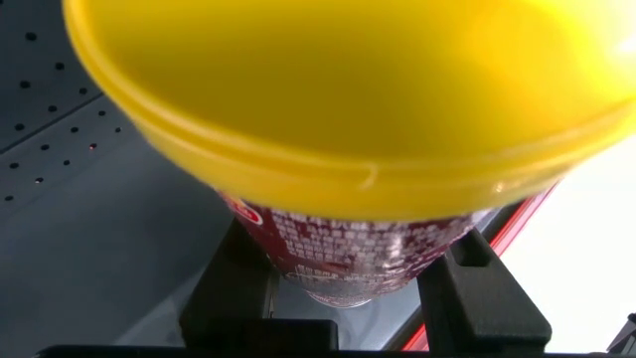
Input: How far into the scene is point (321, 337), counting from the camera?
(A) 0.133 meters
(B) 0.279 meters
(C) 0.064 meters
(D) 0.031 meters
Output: (C)
